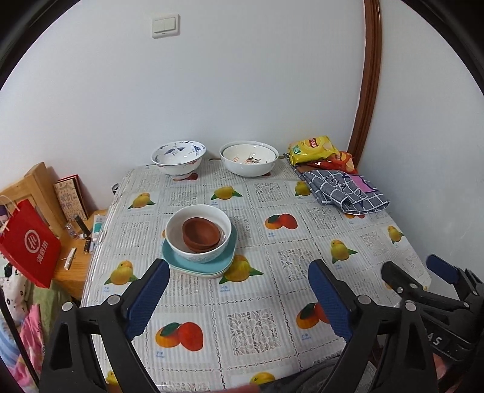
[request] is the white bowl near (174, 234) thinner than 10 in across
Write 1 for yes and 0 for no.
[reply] 1
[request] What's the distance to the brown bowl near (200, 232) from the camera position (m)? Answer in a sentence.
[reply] Relative to the camera, the brown bowl near (200, 232) sits at a depth of 0.344 m.
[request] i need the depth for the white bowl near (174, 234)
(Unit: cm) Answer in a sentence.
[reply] The range from the camera to the white bowl near (174, 234) is 32.9 cm.
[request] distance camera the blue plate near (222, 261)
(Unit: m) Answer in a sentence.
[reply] Along the camera's viewing axis, the blue plate near (222, 261) is 0.328 m out.
